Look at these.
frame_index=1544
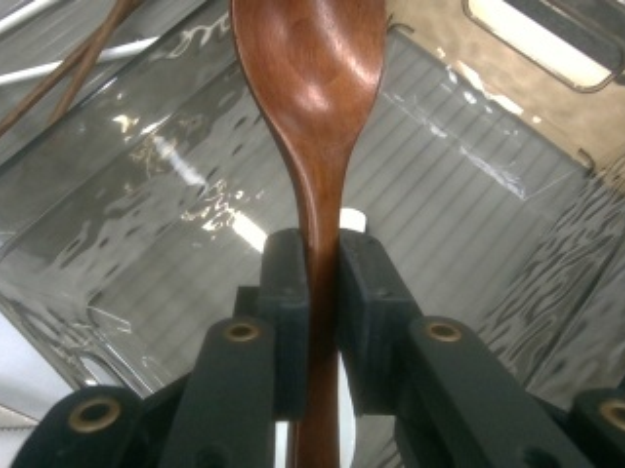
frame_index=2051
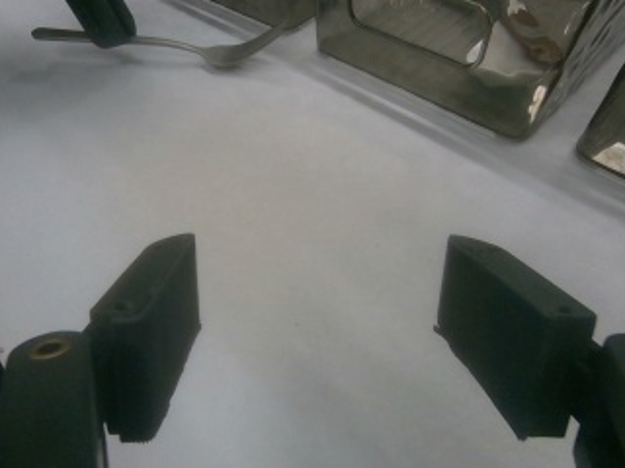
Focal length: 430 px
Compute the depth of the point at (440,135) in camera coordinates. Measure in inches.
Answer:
Roughly 9.4 inches
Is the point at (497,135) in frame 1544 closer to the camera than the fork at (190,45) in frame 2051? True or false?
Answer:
True
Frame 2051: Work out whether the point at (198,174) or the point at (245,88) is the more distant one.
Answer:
The point at (245,88)
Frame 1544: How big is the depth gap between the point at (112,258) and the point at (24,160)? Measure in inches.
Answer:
Roughly 1.9 inches
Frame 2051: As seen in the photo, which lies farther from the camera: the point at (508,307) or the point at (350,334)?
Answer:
The point at (350,334)
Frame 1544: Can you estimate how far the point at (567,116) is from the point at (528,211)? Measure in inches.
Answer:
Roughly 2.3 inches
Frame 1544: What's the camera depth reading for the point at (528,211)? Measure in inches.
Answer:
Roughly 9.6 inches
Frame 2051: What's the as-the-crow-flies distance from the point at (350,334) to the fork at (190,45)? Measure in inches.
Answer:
Roughly 9.4 inches
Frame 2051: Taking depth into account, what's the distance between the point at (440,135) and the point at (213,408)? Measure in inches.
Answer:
Roughly 7.1 inches
